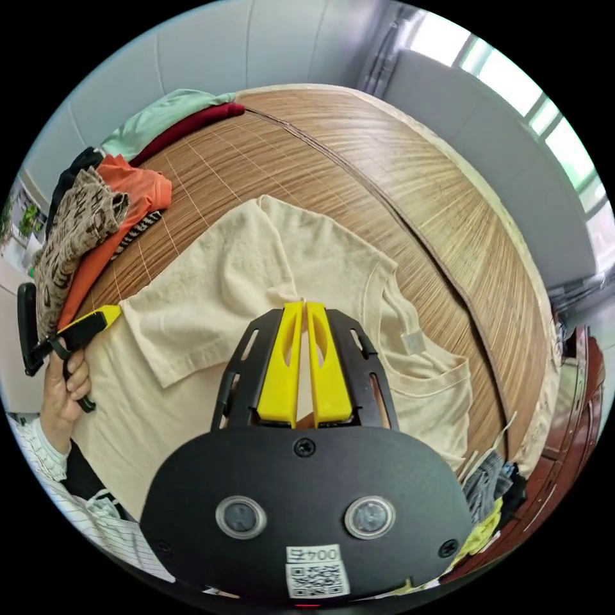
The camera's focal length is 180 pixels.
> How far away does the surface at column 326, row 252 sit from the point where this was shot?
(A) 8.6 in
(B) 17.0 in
(A)
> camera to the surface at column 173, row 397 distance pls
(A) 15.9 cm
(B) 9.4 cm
(A)
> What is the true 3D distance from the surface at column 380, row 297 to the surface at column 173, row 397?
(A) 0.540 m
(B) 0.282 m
(B)
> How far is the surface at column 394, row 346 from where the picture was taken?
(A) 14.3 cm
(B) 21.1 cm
(B)
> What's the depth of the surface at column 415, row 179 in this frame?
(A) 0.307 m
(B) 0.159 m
(A)
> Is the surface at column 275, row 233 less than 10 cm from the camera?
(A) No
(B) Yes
(A)
